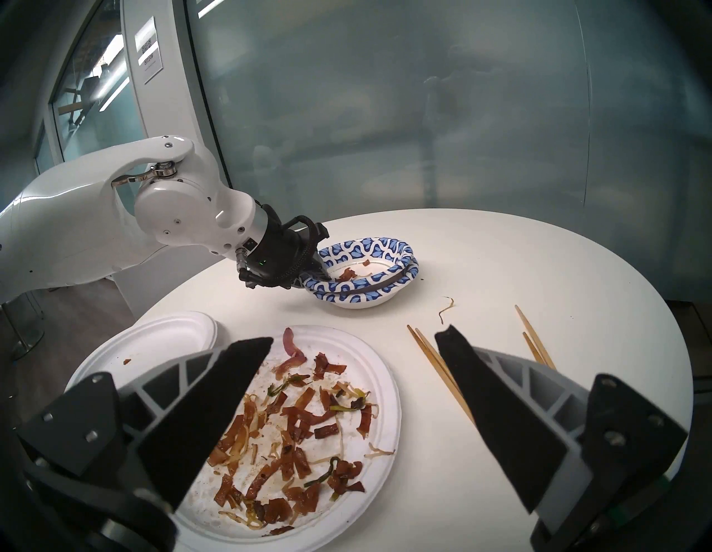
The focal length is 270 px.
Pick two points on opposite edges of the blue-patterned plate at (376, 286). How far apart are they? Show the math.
Physical size ≈ 17.0 cm
Edge pixels: (302, 282), (417, 264)
Size in the image = √((417 − 302)² + (282 − 264)²) = 116 px
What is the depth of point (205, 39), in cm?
91.4
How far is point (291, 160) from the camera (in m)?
1.030
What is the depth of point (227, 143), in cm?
112.8
